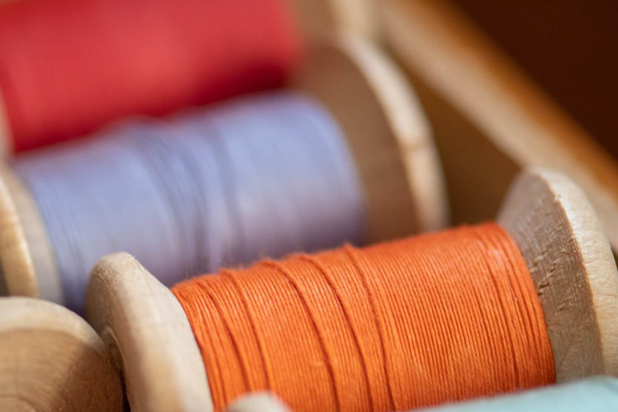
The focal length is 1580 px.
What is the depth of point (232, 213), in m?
0.144
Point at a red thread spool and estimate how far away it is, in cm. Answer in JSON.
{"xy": [137, 43], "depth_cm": 15.6}
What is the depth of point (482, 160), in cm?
14.8
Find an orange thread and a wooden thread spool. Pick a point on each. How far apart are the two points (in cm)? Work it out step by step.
Orange thread: at (373, 327), depth ≈ 12.1 cm
Wooden thread spool: at (182, 367), depth ≈ 11.4 cm
Offset across the image ≈ 1.5 cm
Depth offset = 12.1 - 11.4 = 0.7 cm
Distance = sqrt(offset across the image^2 + depth offset^2) = sqrt(1.5^2 + 0.7^2) = 1.7 cm
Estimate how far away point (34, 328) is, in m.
0.114
